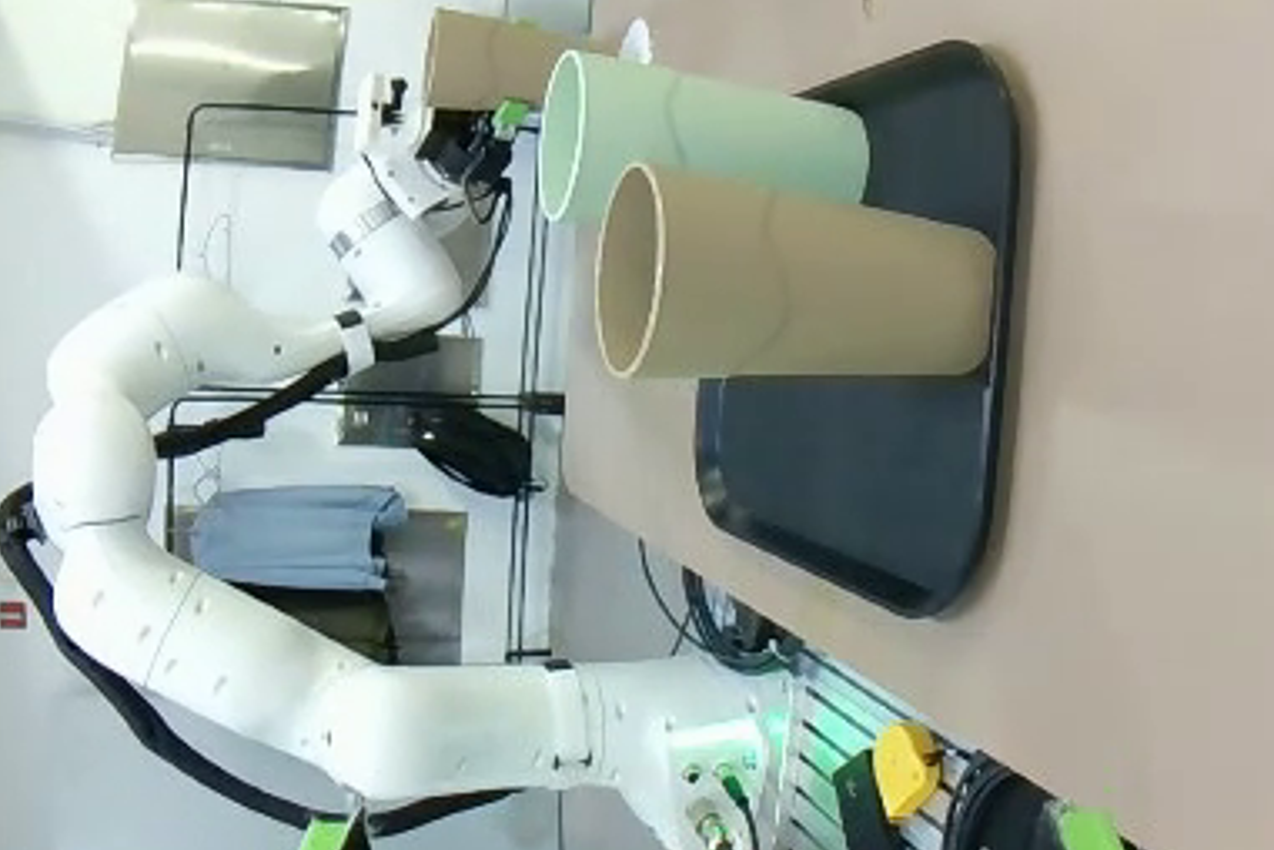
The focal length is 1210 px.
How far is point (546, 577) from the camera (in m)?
4.400
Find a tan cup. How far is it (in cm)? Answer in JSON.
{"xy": [723, 279], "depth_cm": 43.9}
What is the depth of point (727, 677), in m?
1.046
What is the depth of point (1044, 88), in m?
0.466
